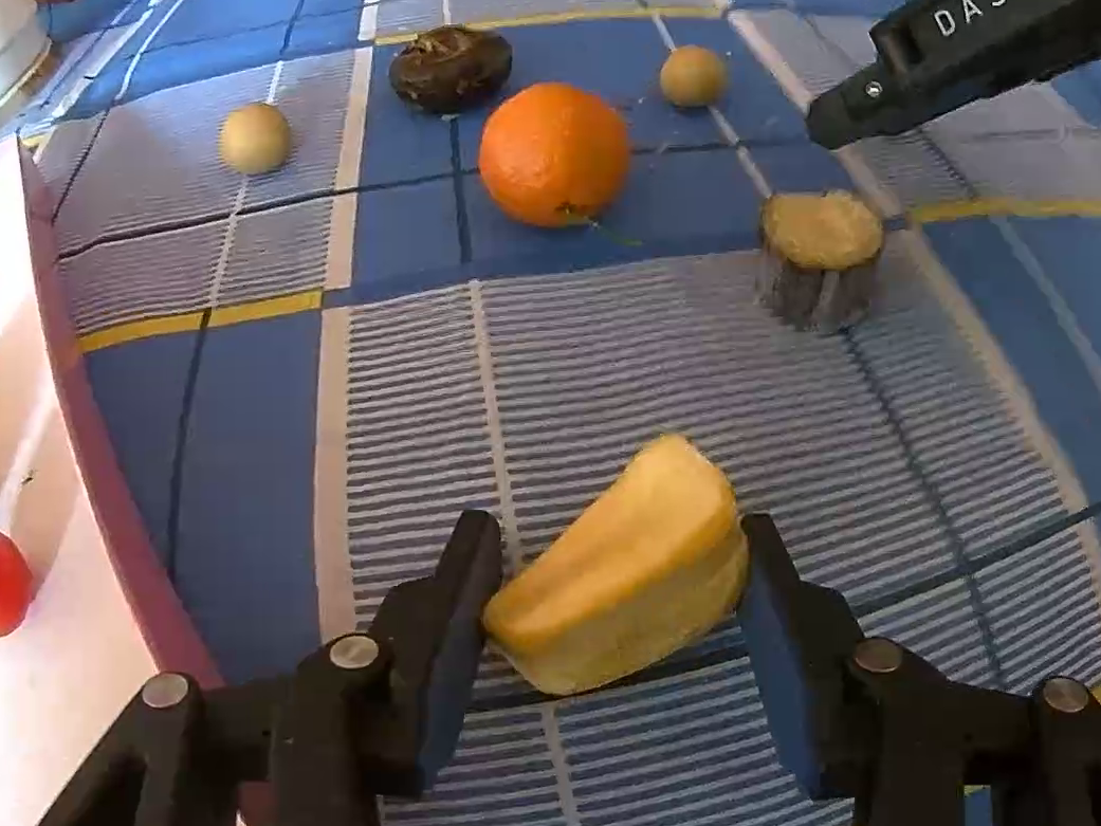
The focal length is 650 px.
A helper must lay a rope straight from the camera to one object. Which requires the shortest rope, the yellow fruit wedge or the small orange fruit at 555,148? -> the yellow fruit wedge
Going from the top of the image toward the bottom, which do you get to later: the small orange fruit at 555,148 or the yellow fruit wedge? -> the yellow fruit wedge
After a quarter turn clockwise of the image, which of the yellow fruit wedge or the small orange fruit at 555,148 lies closer to the right edge? -> the small orange fruit
If a depth map placed the yellow fruit wedge at the distance where the small orange fruit at 555,148 really is, would the mapped distance for the yellow fruit wedge be too low or too high? -> too high
